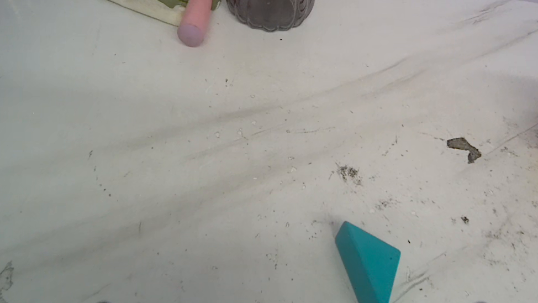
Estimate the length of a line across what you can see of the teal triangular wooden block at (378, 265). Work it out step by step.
True size ≈ 3.5 cm
Edge pixels: (349, 277), (399, 258)
Size in the image = √((399 - 349)² + (277 - 258)²) = 53 px
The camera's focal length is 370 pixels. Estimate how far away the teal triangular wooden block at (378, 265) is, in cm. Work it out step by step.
Distance from the camera = focal length × true size / size in the image = 370 × 3.5 / 53 = 24.4 cm
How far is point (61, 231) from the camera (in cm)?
24.8
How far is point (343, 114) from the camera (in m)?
0.35
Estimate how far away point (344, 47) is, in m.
0.42
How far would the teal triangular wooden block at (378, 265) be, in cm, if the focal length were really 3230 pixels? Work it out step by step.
Distance from the camera = focal length × true size / size in the image = 3230 × 3.5 / 53 = 213.3 cm
